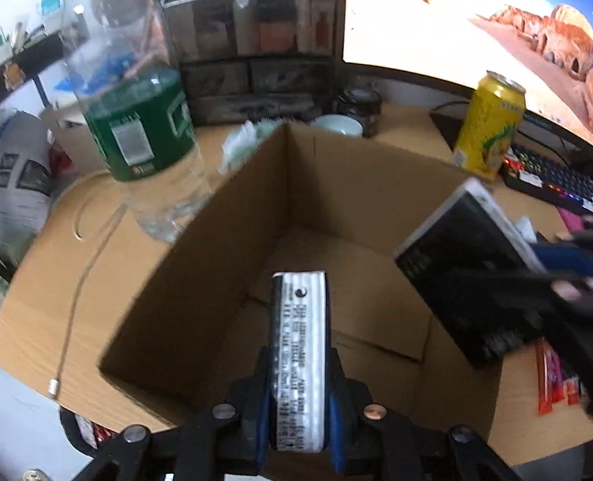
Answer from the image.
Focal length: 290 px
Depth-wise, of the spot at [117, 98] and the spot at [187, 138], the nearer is the spot at [117, 98].
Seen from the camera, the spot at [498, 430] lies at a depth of one hundred fifty-two millimetres.
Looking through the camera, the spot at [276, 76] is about three hundred thirty-eight millimetres away.
